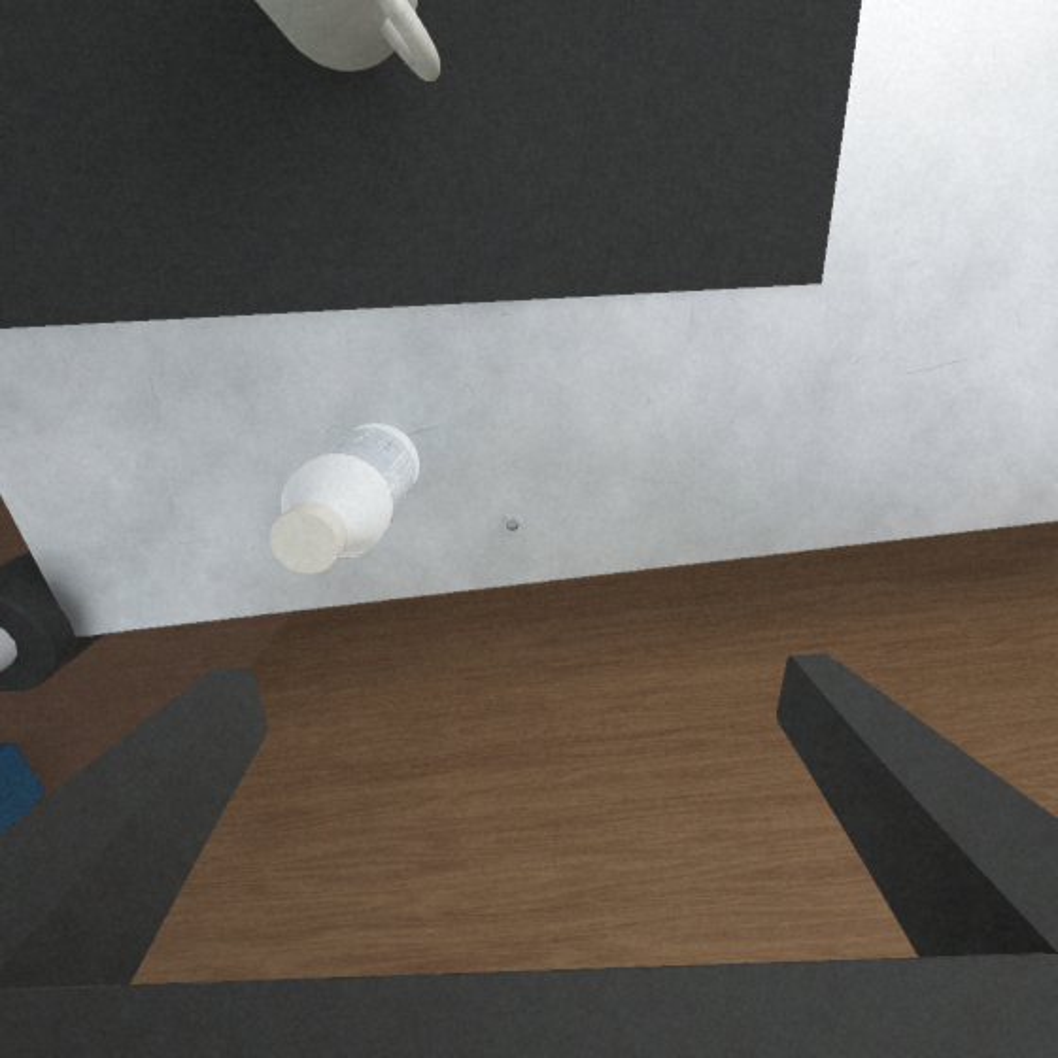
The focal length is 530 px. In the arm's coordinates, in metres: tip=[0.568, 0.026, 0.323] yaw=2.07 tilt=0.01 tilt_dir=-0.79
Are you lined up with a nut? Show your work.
Nut: pixel (516, 528)
Spot straight below the gripper: (522, 429)
Gap right in the image ~ -0.006 m
Gap up in the image ~ -0.069 m
Image right, in the arm's axes = (cos(yaw), sin(yaw)) = (cos(2.07), sin(2.07)) = (-0.479, 0.878)
Image up, in the arm's axes = (-sin(yaw), cos(yaw)) = (-0.878, -0.479)
Move = gap right * image right + gap up * image up = -0.006 * (-0.479, 0.878) + (-0.069) * (-0.878, -0.479) = (0.063, 0.028) m
Target = tip + move = (0.568, 0.026) + (0.063, 0.028) = (0.631, 0.054) m
Distance to move = sqrt(0.063**2 + 0.028**2) = 0.069 m
Lined up (within 0.02 m)? 0.069 >= 0.02, so no
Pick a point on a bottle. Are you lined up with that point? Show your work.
Bottle: pixel (344, 497)
Spot straight below the gripper: (522, 429)
Gap right in the image ~ -0.084 m
Gap up in the image ~ -0.009 m
Image right, in the arm's axes = (cos(yaw), sin(yaw)) = (cos(2.07), sin(2.07)) = (-0.479, 0.878)
Image up, in the arm's axes = (-sin(yaw), cos(yaw)) = (-0.878, -0.479)
Move = gap right * image right + gap up * image up = -0.084 * (-0.479, 0.878) + (-0.009) * (-0.878, -0.479) = (0.048, -0.069) m
Target = tip + move = (0.568, 0.026) + (0.048, -0.069) = (0.616, -0.043) m
Distance to move = sqrt(0.048**2 + (-0.069)**2) = 0.084 m
Lined up (within 0.02 m)? 0.084 >= 0.02, so no
